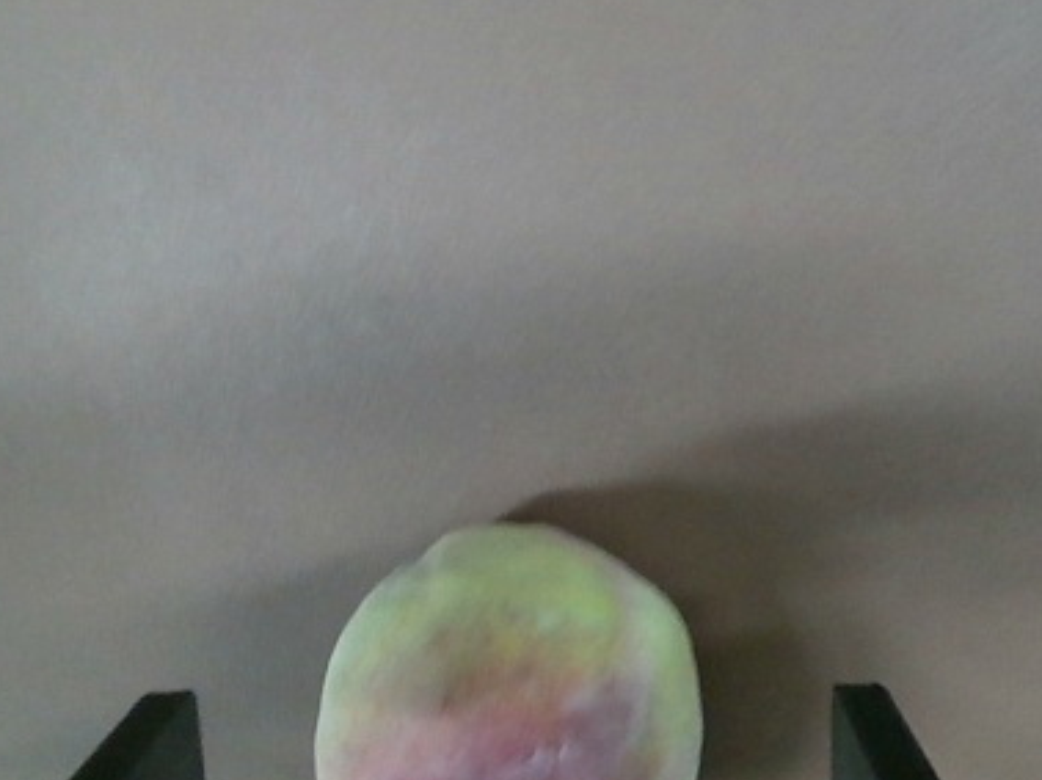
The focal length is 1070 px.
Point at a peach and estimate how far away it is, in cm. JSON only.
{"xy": [511, 726], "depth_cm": 17.5}
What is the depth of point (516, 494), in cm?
22.8
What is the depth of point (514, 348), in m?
0.22
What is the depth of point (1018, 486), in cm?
20.0
